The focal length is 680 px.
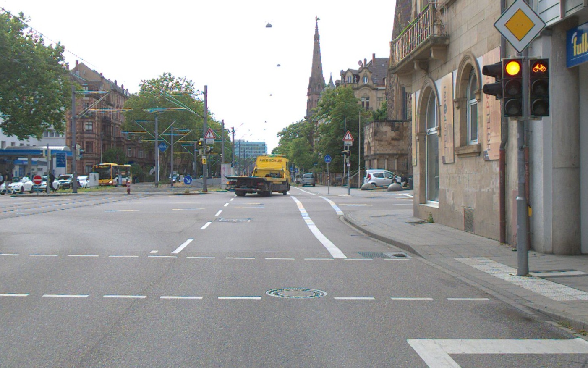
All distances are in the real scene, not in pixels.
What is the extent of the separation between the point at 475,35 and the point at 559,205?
192 inches

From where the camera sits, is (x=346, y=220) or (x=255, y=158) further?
(x=255, y=158)

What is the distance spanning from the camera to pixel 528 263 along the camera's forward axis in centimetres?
1146

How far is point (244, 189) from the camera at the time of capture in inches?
1627

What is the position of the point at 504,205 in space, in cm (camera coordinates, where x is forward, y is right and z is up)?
(1367, 421, -41)

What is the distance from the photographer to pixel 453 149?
57.3 ft

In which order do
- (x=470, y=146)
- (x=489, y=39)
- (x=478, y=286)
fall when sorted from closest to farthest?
1. (x=478, y=286)
2. (x=489, y=39)
3. (x=470, y=146)

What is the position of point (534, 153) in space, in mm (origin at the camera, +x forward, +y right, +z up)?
(12777, 4509, 543)

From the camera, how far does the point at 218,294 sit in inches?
328

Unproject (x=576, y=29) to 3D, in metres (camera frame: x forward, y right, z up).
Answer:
(11.87, 4.92, 2.56)

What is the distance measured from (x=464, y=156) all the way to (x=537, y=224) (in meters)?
4.02

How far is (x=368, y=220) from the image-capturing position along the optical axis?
21888mm

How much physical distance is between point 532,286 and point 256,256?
5.04m

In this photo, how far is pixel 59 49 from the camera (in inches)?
3052

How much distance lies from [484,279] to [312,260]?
3184 millimetres

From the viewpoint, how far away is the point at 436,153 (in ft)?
69.7

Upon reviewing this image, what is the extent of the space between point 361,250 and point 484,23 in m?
5.54

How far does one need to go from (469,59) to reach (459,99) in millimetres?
1138

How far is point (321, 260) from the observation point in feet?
39.2

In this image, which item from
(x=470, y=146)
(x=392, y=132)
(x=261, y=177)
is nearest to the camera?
(x=470, y=146)

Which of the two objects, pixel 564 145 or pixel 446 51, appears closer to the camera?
pixel 564 145

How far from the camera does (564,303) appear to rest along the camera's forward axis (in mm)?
7797

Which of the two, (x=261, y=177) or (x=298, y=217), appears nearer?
(x=298, y=217)
